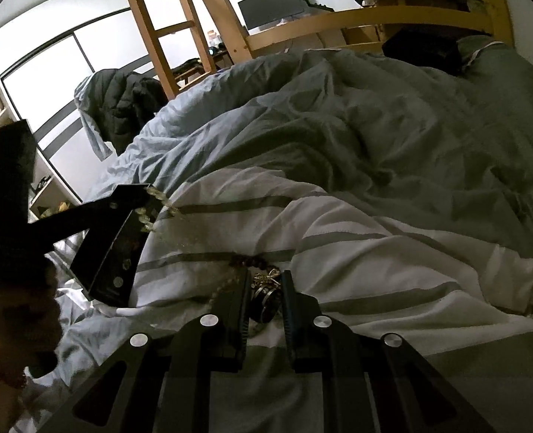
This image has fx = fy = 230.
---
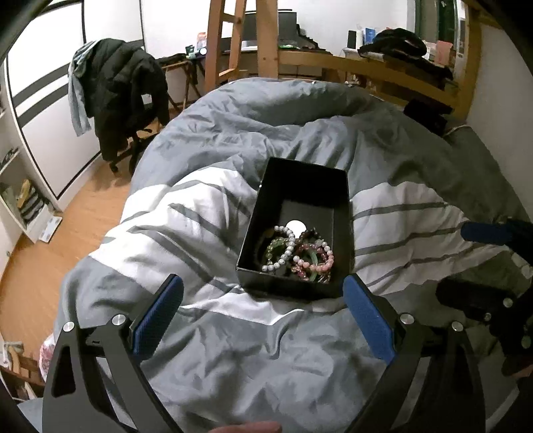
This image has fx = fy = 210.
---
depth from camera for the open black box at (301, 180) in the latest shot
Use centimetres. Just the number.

30.4

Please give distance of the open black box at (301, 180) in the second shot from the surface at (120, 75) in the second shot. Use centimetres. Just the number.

123.9

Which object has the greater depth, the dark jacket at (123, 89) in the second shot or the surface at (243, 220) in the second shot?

dark jacket at (123, 89) in the second shot

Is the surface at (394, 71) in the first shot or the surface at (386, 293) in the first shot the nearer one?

surface at (386, 293) in the first shot

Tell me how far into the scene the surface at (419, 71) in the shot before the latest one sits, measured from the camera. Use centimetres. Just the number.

27.4

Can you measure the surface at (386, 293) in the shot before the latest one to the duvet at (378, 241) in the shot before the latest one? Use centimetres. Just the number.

3.0

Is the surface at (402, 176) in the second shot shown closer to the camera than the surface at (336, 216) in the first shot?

No

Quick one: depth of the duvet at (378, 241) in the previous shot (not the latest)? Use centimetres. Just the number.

11.8

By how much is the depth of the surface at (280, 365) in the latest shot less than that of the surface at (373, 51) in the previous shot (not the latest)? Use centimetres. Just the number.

44.4

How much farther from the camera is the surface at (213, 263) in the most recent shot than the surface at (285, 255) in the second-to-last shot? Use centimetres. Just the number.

4.4

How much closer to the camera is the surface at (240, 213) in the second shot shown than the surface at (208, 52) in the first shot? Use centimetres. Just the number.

53.4

